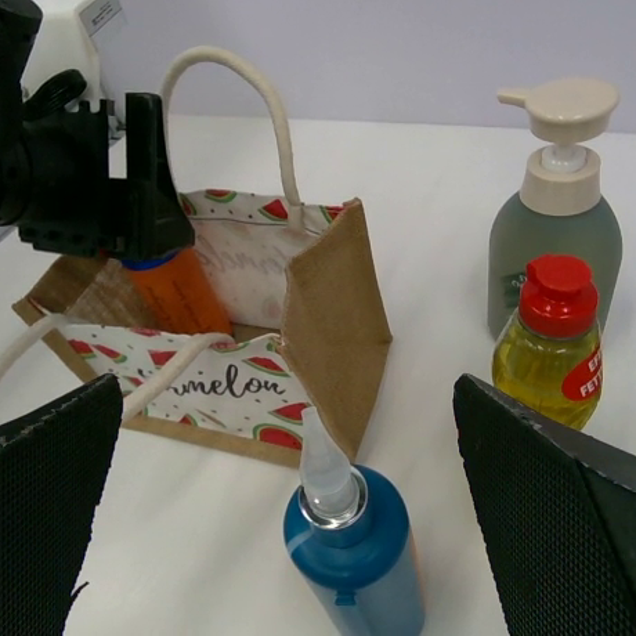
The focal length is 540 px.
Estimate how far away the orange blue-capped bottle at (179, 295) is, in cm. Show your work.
True size ≈ 5.2 cm
Edge pixels: (151, 311), (207, 281)
Apparent size = sqrt((207 - 151)^2 + (311 - 281)^2) = 64 px
Distance from the camera = focal length * true size / apparent size = 540 * 5.2 / 64 = 43.9 cm
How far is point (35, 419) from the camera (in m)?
0.106
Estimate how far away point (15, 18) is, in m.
0.216
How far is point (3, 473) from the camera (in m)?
0.088
